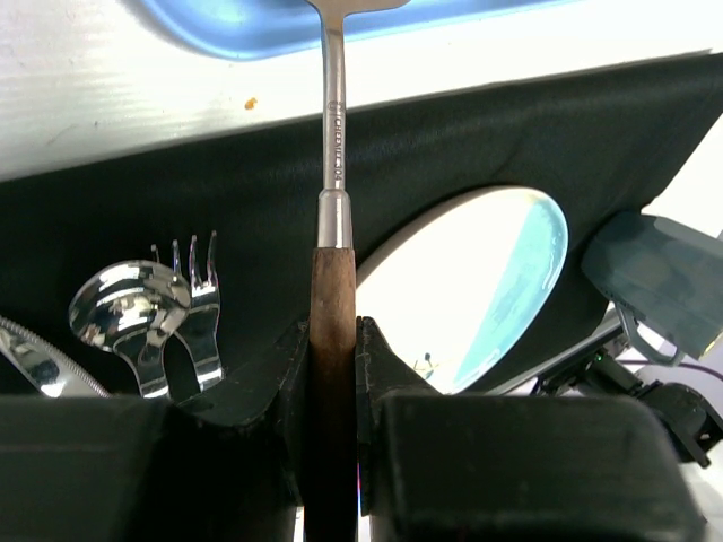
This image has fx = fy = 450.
Need depth of pixel (369, 158) from the camera. Measure in mm. Digits only.
187

what depth is pixel (530, 54) at
Measure in mm. Digits only.
218

How far is pixel (435, 305) from me, looking through this camera? Measure in mm. Digits only.
281

What's the z-distance of pixel (429, 367) from the camera? Measure in mm. Digits only.
329

Estimate the distance that separates pixel (435, 305) and pixel (429, 367). Measure in mm. Digits only.
69

